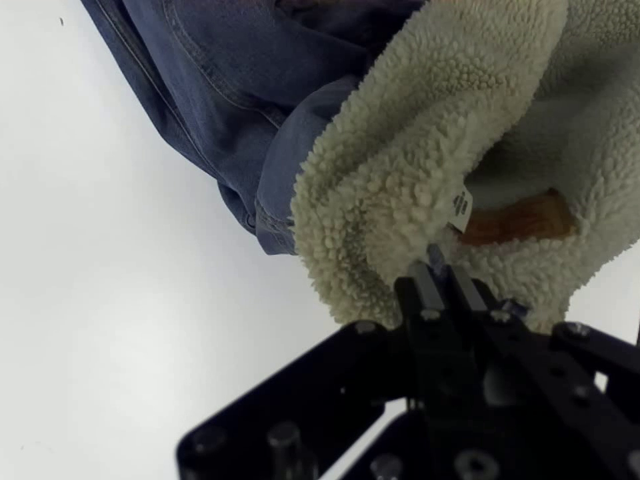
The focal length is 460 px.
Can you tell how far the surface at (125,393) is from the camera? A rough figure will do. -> Around 687 mm.
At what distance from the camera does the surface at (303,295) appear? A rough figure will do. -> Around 574 mm.
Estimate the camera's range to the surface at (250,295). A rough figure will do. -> Around 589 mm.
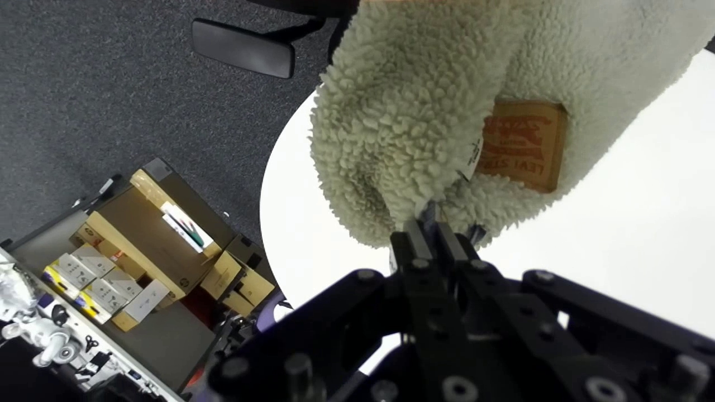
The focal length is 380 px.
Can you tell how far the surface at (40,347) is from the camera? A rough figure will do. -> Around 1942 mm.
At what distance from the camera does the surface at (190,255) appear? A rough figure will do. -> Around 2126 mm.
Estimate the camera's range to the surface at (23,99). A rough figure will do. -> Around 2203 mm.
